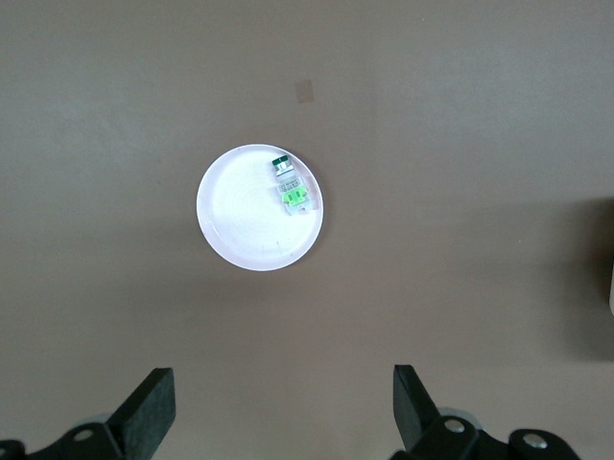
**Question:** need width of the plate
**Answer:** 18.6 cm, roughly.

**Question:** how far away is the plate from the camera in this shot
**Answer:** It's 56.2 cm away.

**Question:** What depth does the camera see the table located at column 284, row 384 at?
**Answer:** That's 61.6 cm.

